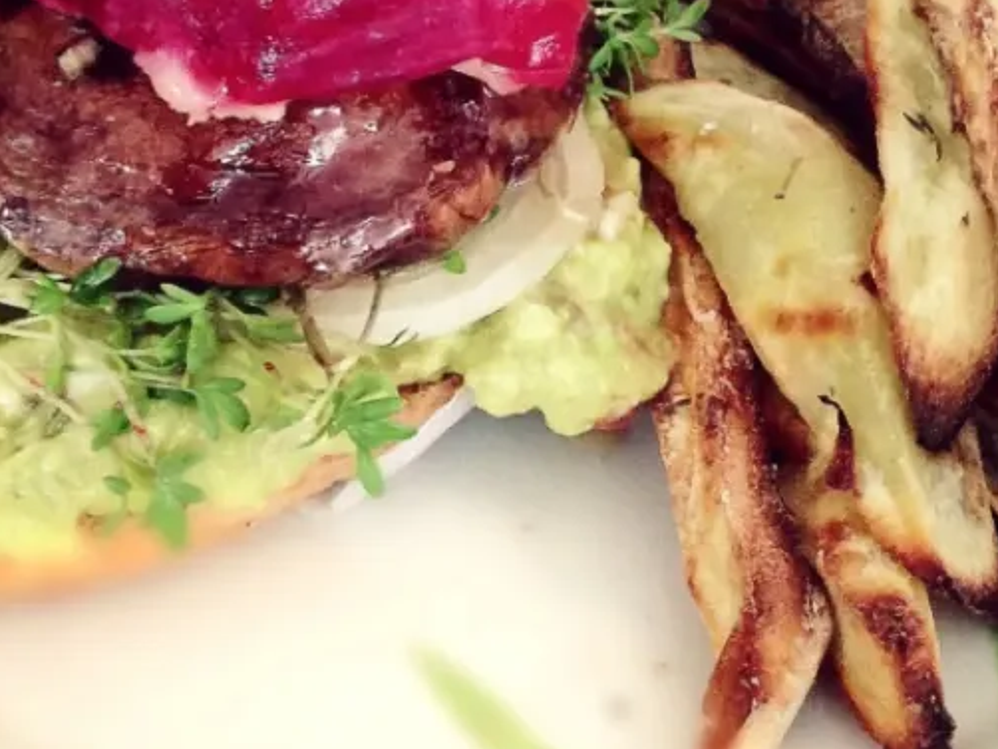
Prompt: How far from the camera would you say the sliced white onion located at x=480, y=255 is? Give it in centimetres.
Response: 28.7 cm, roughly.

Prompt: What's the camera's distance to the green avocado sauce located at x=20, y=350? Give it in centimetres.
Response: The depth is 27.7 cm.

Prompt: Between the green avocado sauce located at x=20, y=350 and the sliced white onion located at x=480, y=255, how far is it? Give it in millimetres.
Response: They're about 51 mm apart.

